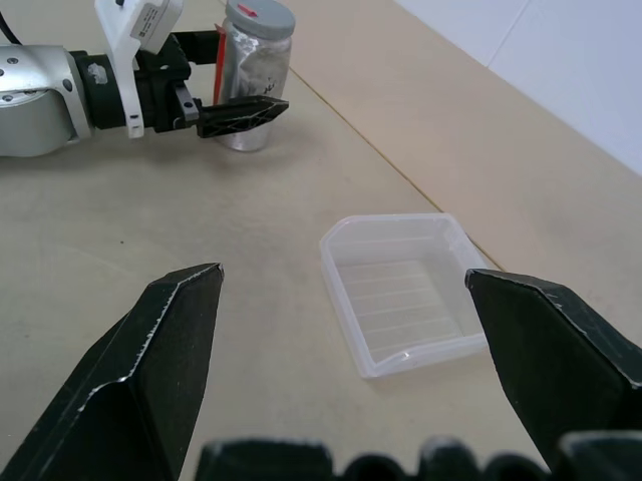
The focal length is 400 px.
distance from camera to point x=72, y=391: 5.7 centimeters.
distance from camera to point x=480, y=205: 39.5 centimeters.
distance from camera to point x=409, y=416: 22.9 centimeters.
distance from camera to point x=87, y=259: 23.5 centimeters.
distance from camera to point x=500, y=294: 8.8 centimeters.
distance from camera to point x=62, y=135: 26.0 centimeters.
